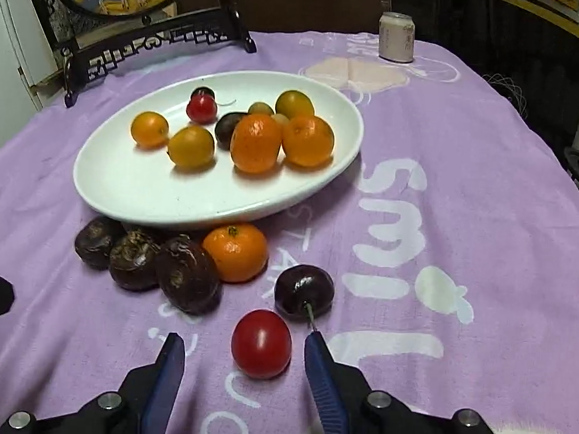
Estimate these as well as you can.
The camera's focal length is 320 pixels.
[INFO] width across the red tomato: 3 cm
[INFO] depth of the white oval plate: 24 cm
[INFO] the pale drink can vs the mandarin farther: the pale drink can
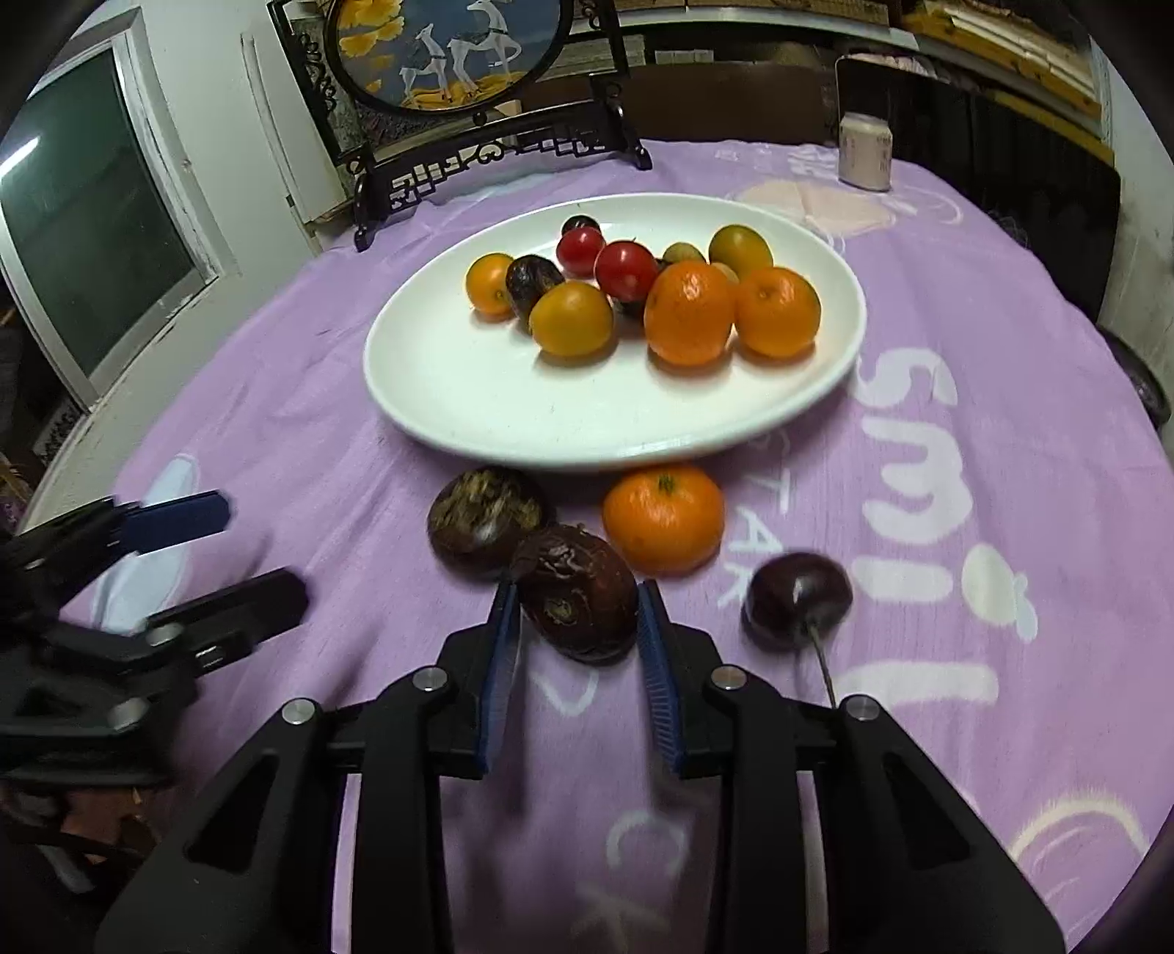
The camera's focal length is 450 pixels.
[INFO] depth of the mandarin: 13 cm
[INFO] the wrinkled dark fruit vs the white plate farther: the white plate
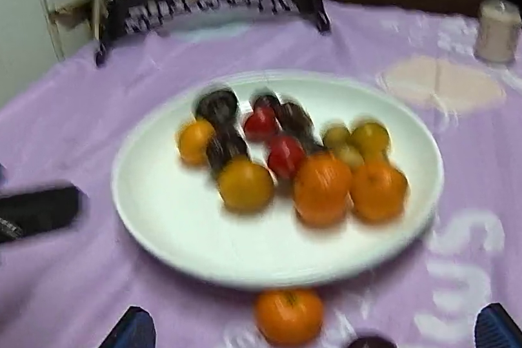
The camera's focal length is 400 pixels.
[INFO] depth of the fruits: 26 cm
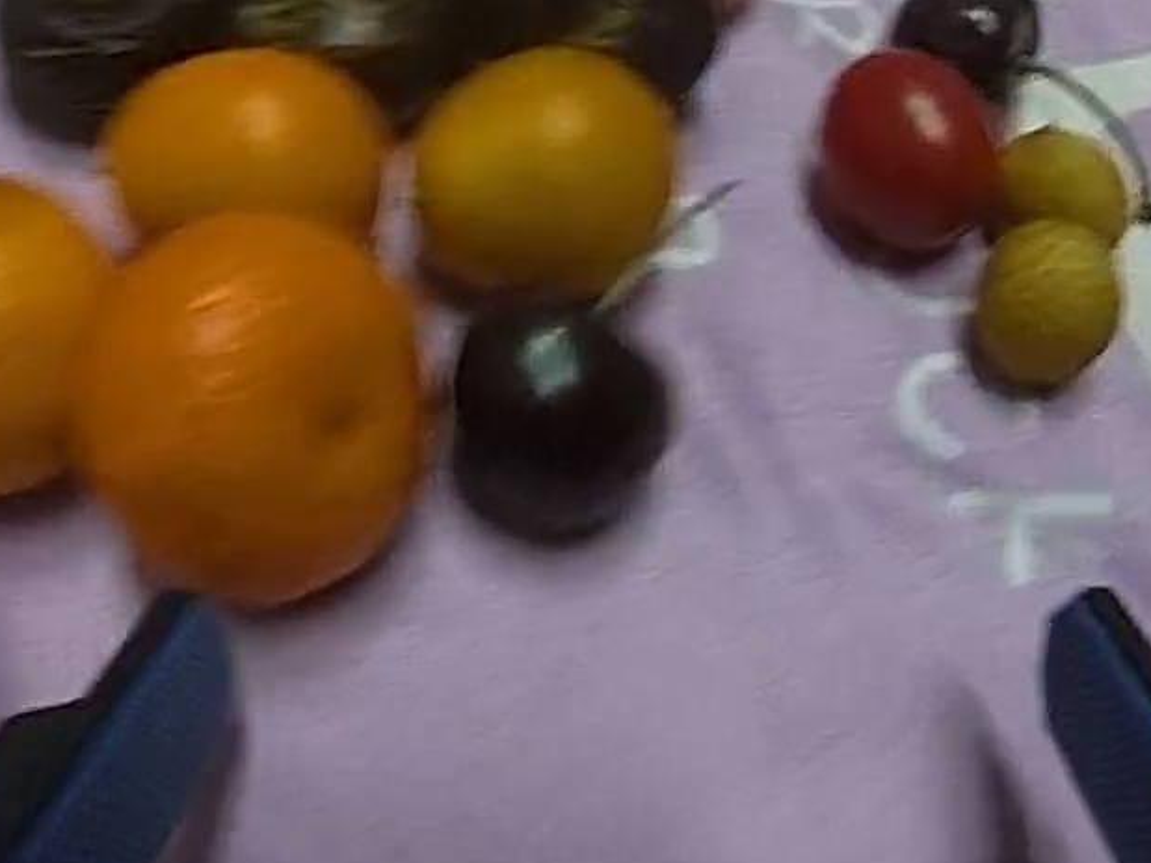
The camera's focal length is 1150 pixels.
[INFO] depth of the dark cherry: 13 cm
